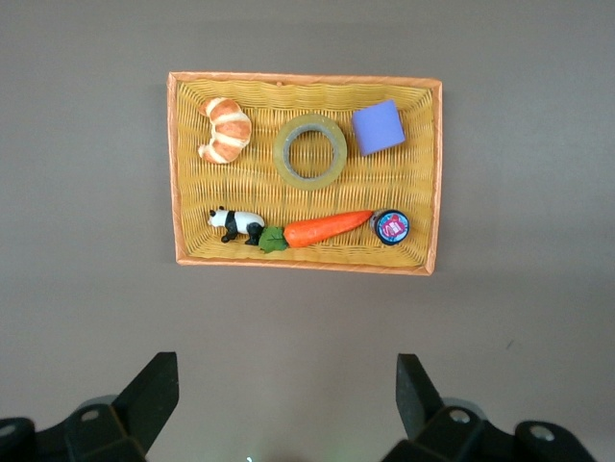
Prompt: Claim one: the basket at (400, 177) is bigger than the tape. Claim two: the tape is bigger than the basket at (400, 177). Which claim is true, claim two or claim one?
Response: claim one

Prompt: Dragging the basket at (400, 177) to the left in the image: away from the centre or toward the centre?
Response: toward the centre

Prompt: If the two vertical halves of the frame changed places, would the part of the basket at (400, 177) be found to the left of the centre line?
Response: yes

